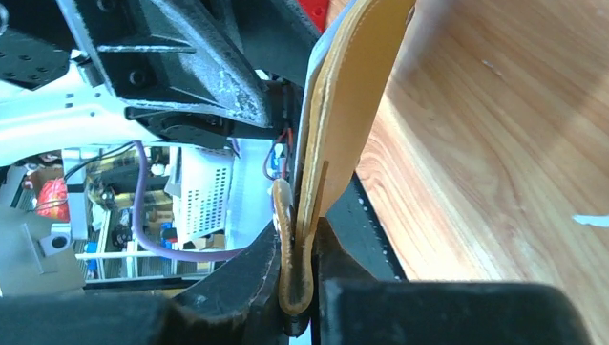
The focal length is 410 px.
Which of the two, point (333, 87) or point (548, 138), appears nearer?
point (333, 87)

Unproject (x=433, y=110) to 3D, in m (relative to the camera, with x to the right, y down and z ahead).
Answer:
(0.066, -0.031, 0.205)

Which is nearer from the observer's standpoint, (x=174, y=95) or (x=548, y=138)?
(x=548, y=138)

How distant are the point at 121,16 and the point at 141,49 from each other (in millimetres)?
19

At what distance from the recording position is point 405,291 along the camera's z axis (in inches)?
1.34

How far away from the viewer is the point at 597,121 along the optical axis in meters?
0.12

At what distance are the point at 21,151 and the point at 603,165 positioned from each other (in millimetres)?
473

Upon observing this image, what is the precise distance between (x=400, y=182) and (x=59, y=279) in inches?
32.65

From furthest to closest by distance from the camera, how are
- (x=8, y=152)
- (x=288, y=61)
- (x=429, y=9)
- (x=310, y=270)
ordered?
(x=8, y=152)
(x=429, y=9)
(x=288, y=61)
(x=310, y=270)

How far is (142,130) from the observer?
15.05 inches

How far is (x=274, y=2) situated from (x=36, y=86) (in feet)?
0.75

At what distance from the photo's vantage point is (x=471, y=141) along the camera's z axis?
177mm

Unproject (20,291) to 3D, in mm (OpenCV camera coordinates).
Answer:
(-444, 185, 653)

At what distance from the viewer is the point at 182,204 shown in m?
0.89

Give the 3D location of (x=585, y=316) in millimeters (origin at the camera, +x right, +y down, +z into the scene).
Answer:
(89, 45, 125)

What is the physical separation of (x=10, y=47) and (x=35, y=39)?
0.02 metres

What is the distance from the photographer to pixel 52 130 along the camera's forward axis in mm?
386

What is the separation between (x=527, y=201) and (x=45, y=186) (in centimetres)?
547.0

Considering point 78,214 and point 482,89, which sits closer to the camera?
point 482,89

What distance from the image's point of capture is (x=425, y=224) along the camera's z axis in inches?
8.27

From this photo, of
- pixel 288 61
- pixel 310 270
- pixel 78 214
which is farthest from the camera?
pixel 78 214

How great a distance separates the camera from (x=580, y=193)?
0.417 ft

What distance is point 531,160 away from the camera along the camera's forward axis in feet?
0.48
